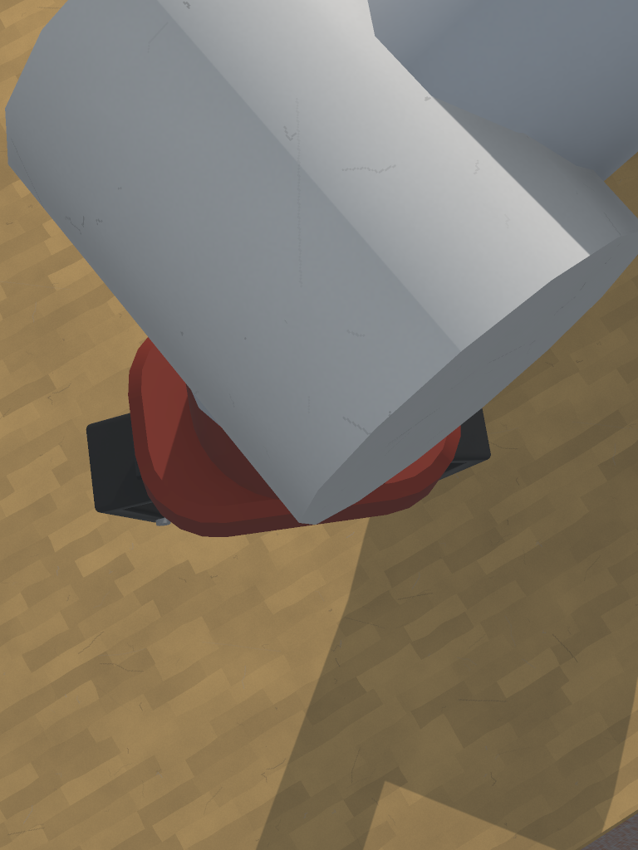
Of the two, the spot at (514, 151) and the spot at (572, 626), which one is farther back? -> The spot at (572, 626).
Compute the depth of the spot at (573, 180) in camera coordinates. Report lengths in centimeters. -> 20.1 centimetres.
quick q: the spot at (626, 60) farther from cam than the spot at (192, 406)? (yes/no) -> No.
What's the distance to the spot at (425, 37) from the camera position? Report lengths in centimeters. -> 19.8 centimetres.
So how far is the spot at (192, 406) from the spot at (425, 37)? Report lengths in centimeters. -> 13.8 centimetres.
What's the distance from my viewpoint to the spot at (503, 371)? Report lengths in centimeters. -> 23.4 centimetres.
